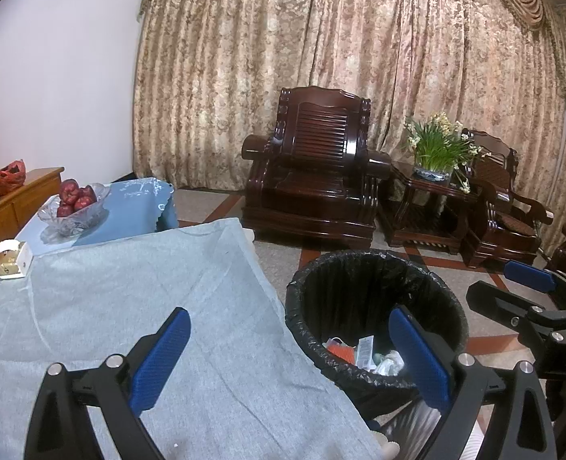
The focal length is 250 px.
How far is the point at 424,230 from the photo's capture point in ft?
5.180

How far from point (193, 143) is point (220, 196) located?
580mm

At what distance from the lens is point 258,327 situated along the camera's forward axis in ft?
1.168

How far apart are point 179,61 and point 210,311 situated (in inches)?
90.92

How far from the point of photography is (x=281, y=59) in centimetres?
166.6

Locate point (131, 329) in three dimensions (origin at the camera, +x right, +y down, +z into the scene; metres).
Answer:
(-0.243, 0.156, 0.318)

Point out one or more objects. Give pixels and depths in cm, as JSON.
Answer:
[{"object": "grey cloth", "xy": [148, 285], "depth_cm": 41.0}]

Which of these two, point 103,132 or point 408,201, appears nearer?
point 408,201

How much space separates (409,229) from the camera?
1566 mm

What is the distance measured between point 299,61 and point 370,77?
581 millimetres

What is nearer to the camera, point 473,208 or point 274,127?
point 473,208

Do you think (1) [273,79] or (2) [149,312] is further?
(1) [273,79]

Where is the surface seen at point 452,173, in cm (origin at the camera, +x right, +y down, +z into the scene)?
(121.4, -42.0, 144.4)

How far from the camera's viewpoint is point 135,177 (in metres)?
2.273

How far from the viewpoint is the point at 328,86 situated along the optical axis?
1.700 meters

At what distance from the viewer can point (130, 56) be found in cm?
163.9

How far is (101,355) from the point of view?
263 millimetres

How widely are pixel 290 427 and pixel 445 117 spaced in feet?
5.264
